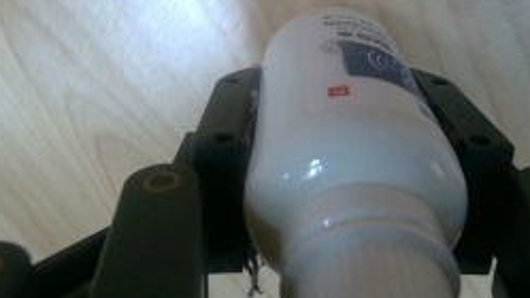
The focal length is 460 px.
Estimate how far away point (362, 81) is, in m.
0.075
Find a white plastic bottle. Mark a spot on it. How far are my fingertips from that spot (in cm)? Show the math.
Where the fingertips would meet: at (321, 113), depth ≈ 11.2 cm
White plastic bottle: at (356, 190), depth ≈ 6.3 cm
Forward = object depth - fingertip depth = 6.3 - 11.2 = -4.9 cm
Right of the fingertips ≈ 0.1 cm
Down from the fingertips ≈ 0.8 cm
Straight-line distance = sqrt(forward^2 + right^2 + down^2) = sqrt((-4.9)^2 + 0.1^2 + 0.8^2) = 5.0 cm
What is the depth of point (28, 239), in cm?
14.8
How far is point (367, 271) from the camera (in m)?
0.055
